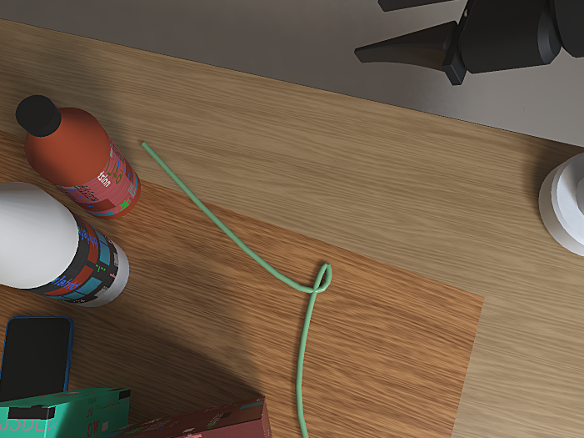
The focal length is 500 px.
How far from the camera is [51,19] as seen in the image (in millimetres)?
1631

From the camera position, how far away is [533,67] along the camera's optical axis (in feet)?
5.43

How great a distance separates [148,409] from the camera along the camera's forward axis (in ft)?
1.67

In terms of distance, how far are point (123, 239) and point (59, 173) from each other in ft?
0.46

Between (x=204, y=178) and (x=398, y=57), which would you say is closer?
(x=398, y=57)

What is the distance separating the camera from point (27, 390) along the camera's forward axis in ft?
1.64

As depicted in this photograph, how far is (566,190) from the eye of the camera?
554mm

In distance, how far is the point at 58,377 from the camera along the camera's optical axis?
1.658 ft

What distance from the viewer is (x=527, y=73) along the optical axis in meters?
1.65

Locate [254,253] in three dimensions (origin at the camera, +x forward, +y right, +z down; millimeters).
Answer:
(551, -41, 38)

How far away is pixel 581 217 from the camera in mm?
546

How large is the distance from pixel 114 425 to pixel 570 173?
0.54 metres

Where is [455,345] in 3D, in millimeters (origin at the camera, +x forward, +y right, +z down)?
(539, 174, 135)

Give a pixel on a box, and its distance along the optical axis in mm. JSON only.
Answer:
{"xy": [48, 425], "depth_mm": 323}

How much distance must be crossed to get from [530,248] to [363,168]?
20.7 cm

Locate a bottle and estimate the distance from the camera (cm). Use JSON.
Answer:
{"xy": [77, 158], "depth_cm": 42.5}

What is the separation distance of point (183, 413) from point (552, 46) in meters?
0.45
